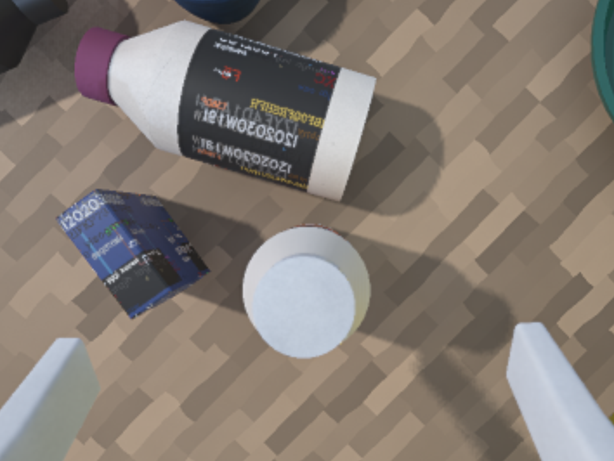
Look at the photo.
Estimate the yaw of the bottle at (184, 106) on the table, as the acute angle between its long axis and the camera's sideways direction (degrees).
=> 16°.
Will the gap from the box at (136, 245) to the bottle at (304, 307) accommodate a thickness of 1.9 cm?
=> Yes.
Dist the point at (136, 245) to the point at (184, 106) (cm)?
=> 5.7 cm.
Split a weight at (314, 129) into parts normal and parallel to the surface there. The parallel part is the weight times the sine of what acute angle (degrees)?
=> 9°.
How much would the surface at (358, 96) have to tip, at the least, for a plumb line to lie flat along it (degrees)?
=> 61°.
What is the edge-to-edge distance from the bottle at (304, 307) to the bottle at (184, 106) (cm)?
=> 1.2 cm.
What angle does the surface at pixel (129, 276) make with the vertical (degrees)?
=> 90°.
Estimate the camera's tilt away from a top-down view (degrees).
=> 2°.
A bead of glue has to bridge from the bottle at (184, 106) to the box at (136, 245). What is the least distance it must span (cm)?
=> 2.2 cm.
